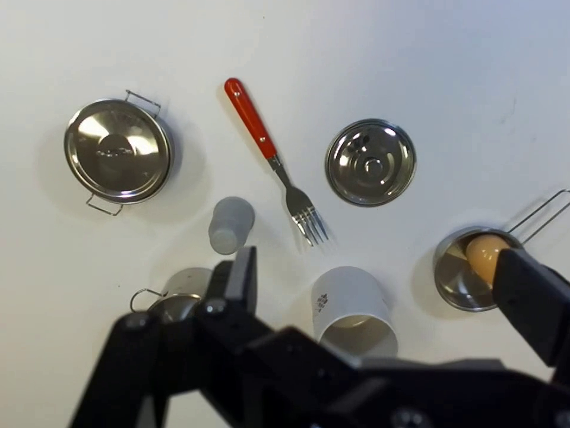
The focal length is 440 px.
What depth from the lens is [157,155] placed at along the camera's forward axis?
0.416m

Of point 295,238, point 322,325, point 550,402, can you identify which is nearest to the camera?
point 550,402

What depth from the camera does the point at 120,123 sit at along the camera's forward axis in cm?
40.5

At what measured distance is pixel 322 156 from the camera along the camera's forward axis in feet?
1.457

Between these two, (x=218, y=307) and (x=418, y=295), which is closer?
(x=218, y=307)

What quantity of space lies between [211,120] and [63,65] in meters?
0.150

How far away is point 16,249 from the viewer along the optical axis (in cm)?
49.3

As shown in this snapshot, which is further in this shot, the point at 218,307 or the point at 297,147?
the point at 297,147

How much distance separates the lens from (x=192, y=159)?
45.0cm

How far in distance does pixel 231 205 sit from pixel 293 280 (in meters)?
0.116

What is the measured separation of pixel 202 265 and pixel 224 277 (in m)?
0.361

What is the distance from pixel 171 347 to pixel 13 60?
43.6cm

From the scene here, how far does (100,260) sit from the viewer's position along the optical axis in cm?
49.3

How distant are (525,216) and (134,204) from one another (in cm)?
41.6

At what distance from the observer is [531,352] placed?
1.683ft

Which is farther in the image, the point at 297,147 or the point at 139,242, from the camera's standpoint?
the point at 139,242

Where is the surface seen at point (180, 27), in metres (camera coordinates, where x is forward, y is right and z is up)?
(0.411, -0.098, 0.174)

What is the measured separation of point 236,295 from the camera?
12.3 centimetres

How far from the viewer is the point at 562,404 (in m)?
0.075

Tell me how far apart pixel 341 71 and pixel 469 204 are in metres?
0.193

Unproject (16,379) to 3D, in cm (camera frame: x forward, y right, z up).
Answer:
(55.5, -33.7, -20.9)

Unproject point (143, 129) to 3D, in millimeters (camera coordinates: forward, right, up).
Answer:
(407, -131, 78)

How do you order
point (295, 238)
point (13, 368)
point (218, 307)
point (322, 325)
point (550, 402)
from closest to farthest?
1. point (550, 402)
2. point (218, 307)
3. point (322, 325)
4. point (295, 238)
5. point (13, 368)
